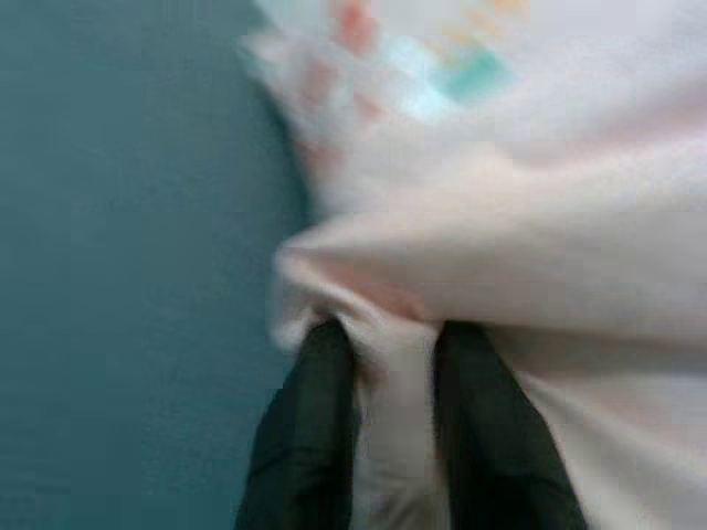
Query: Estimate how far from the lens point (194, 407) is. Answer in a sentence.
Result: The z-distance from the camera to point (194, 407) is 155 millimeters.
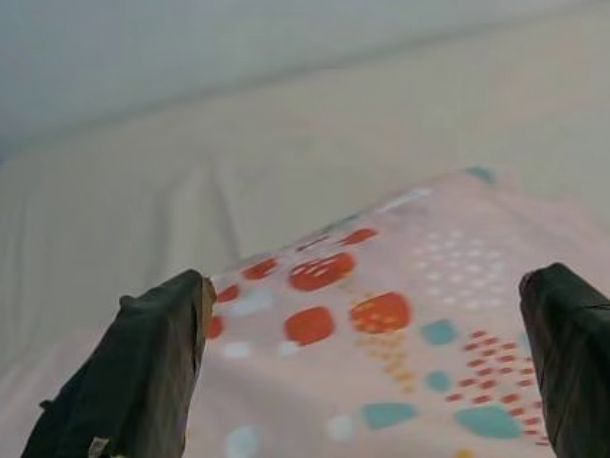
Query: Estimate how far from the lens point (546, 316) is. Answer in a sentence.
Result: The z-distance from the camera to point (546, 316) is 95 millimeters.
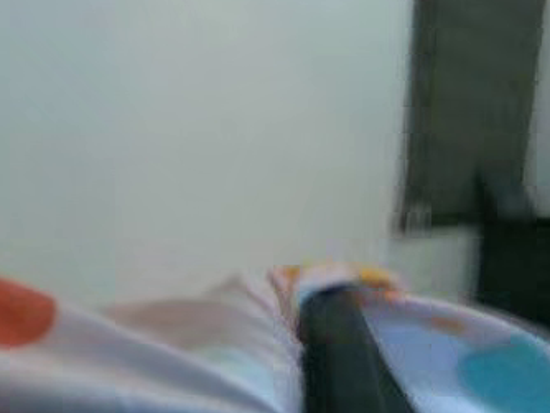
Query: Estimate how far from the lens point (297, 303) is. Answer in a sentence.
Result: The z-distance from the camera to point (297, 303) is 91 millimeters.
